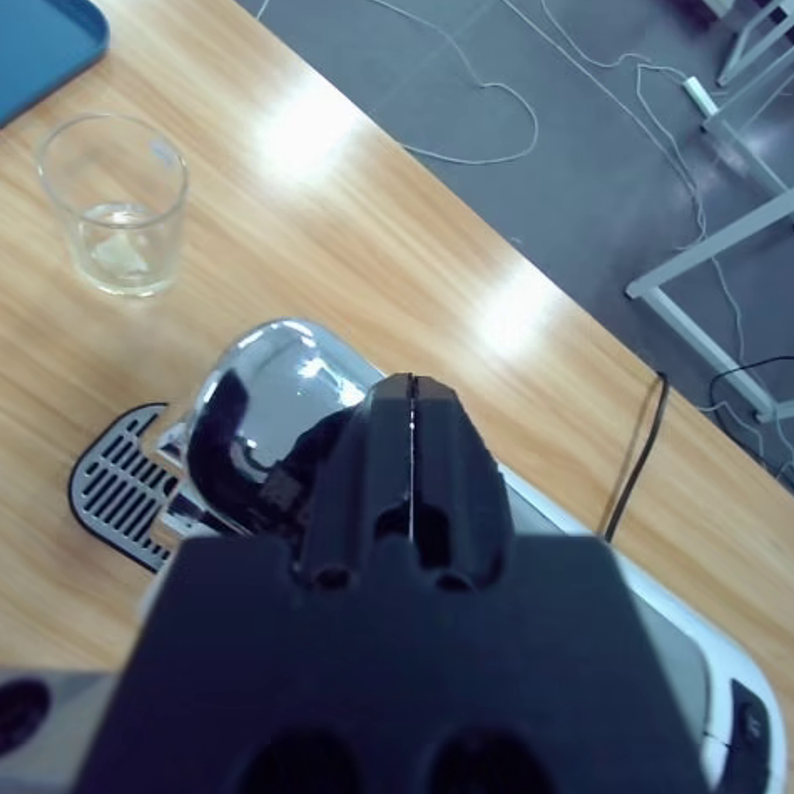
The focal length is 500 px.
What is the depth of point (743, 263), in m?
2.13
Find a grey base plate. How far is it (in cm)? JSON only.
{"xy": [119, 487], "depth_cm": 27.2}
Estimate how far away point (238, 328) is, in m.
0.35
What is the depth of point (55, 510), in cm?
27.8
